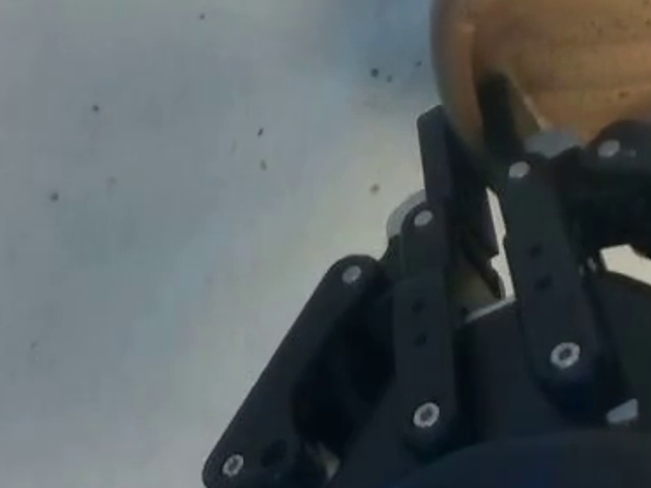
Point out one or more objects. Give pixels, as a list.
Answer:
- cup wall (650, 13)

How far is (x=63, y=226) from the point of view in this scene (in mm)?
344

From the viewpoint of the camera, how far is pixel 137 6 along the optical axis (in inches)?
11.57

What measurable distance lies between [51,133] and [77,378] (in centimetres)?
10.7

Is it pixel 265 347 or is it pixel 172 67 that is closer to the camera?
pixel 172 67

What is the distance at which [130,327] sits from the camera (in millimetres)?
373

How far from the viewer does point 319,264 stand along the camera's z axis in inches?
13.92

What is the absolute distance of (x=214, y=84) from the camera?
30.9cm

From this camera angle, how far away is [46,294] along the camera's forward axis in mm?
363

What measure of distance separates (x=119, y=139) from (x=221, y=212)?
40 mm

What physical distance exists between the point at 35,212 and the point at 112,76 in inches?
2.30

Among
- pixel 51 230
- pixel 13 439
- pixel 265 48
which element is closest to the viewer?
pixel 265 48

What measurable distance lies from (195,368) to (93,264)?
0.06m

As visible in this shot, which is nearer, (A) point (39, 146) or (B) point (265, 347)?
(A) point (39, 146)

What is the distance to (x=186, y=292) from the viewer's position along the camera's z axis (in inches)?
14.24

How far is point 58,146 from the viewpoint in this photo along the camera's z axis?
0.32 meters

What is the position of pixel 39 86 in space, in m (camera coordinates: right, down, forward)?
(-0.082, -0.045, 0.311)

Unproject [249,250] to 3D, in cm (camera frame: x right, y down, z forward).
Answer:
(-2.5, 0.2, 35.0)
